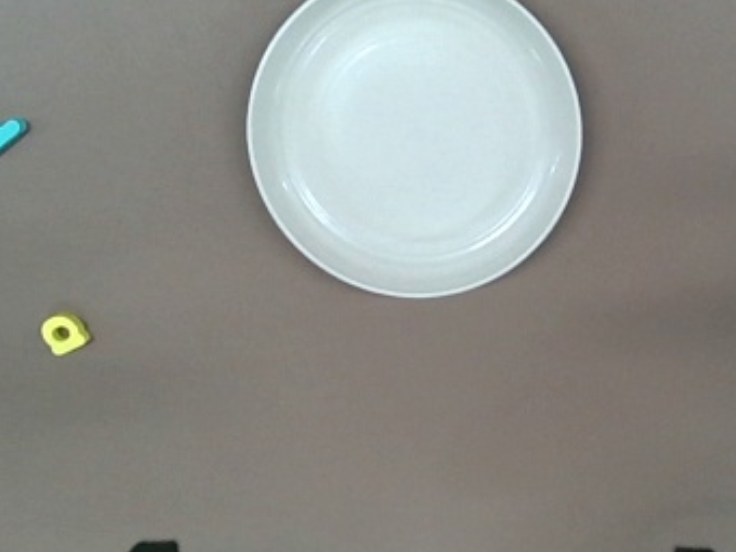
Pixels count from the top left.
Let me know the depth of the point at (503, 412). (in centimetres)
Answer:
The z-distance from the camera to the point at (503, 412) is 57.2 cm.
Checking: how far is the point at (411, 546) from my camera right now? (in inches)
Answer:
In camera coordinates, the point at (411, 546) has a depth of 24.1 in.
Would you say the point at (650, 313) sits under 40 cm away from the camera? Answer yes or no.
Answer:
no
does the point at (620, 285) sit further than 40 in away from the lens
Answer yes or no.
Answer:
no
